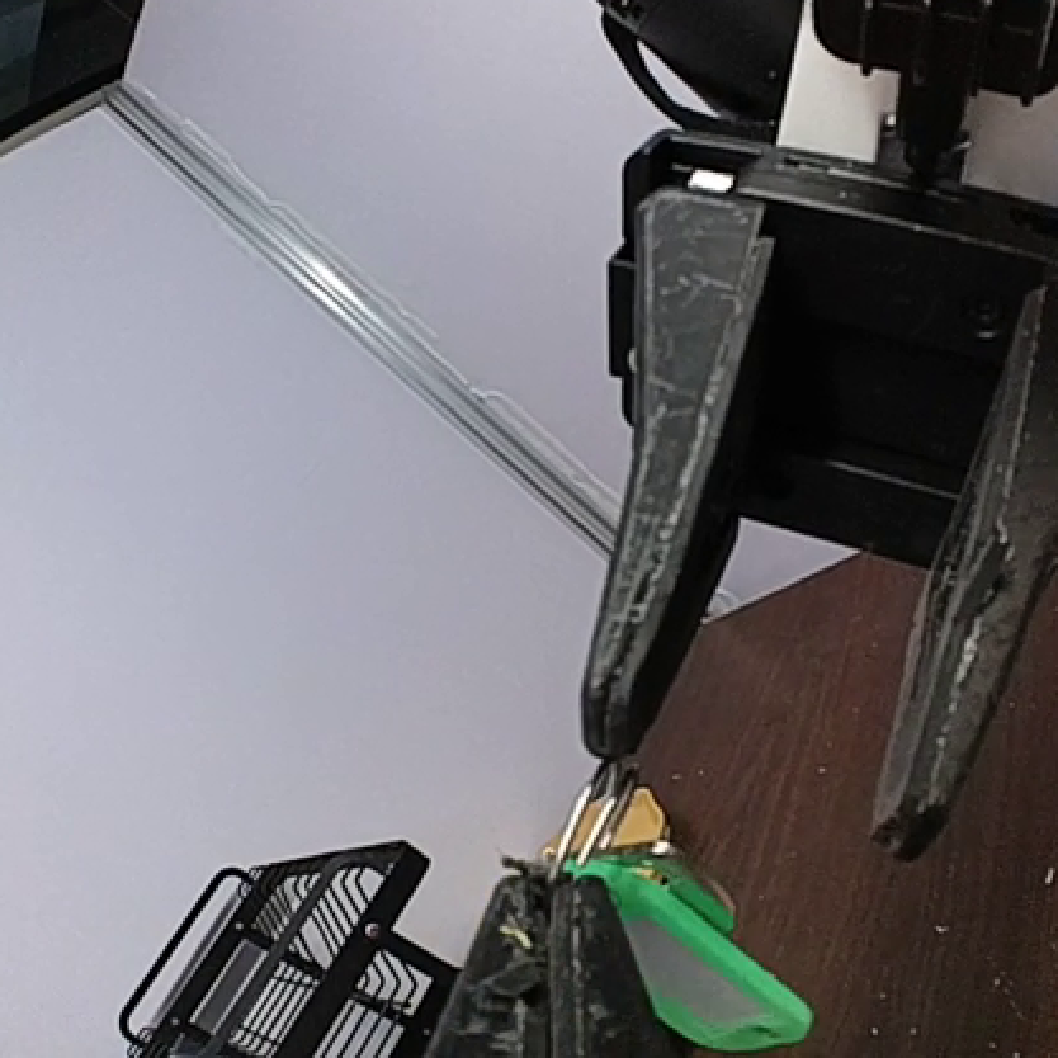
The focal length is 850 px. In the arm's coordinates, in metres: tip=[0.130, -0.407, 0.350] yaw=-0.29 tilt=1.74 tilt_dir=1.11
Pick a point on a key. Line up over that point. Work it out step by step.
Key: at (696, 978)
Going straight down, the gripper lands at: (699, 1009)
Error right in the image ≈ 0.003 m
Error up in the image ≈ 0.002 m
Image right, in the arm's axes = (cos(yaw), sin(yaw)) = (cos(-0.29), sin(-0.29)) = (0.958, -0.286)
Image up, in the arm's axes = (-sin(yaw), cos(yaw)) = (0.286, 0.958)
Move = error right × image right + error up × image up = 0.003 × (0.958, -0.286) + 0.002 × (0.286, 0.958) = (0.003, 0.001) m
New position = tip + move = (0.130, -0.407) + (0.003, 0.001) = (0.133, -0.406) m
Length of the move = √(0.003² + 0.001²) = 0.003 m
Lined up before moving (within 0.02 m)? 0.003 < 0.02, so yes
